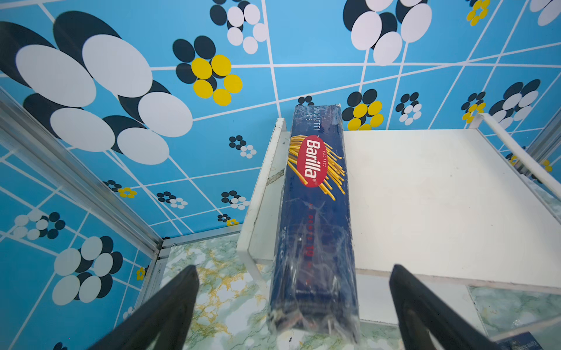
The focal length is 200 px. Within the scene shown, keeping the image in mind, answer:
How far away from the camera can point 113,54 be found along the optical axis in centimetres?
31.1

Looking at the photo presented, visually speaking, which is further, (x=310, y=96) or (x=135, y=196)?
(x=135, y=196)

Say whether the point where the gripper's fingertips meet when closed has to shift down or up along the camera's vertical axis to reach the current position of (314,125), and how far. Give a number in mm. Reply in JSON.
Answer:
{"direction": "up", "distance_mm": 97}

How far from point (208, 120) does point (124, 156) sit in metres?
0.20

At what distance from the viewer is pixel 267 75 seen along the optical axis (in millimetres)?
369

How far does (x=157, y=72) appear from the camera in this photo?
1.102 ft

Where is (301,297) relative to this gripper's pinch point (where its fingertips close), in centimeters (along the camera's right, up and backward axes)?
(0.6, -3.0, -3.2)

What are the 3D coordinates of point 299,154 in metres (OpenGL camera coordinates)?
(0.007, 0.008, -0.221)

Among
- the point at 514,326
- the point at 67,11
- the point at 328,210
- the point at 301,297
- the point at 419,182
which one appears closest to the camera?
the point at 301,297

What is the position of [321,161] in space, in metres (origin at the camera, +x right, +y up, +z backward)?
(0.030, 0.001, -0.210)

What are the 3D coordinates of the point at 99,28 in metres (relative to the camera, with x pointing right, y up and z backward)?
(-0.287, 0.184, -0.289)

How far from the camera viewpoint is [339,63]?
14.77 inches

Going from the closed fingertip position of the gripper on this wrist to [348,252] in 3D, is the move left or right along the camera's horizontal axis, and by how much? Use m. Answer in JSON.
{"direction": "right", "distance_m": 0.042}

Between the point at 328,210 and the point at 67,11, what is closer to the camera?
the point at 328,210

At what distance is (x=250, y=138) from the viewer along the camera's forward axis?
0.45 m

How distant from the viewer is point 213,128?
418 mm

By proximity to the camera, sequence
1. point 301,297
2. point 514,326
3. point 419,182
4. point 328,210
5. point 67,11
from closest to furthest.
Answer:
point 301,297
point 328,210
point 419,182
point 67,11
point 514,326

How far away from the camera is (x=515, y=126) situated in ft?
1.80

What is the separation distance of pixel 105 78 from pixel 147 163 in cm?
17.6

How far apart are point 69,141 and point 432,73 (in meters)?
0.74

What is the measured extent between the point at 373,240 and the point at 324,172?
0.08m

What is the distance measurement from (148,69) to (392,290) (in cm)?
42.9

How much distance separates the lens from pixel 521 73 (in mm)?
446

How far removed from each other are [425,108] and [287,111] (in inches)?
13.12

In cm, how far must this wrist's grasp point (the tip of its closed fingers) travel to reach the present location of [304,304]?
4.7

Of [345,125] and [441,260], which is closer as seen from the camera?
[441,260]

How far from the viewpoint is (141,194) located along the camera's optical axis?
49.4 centimetres
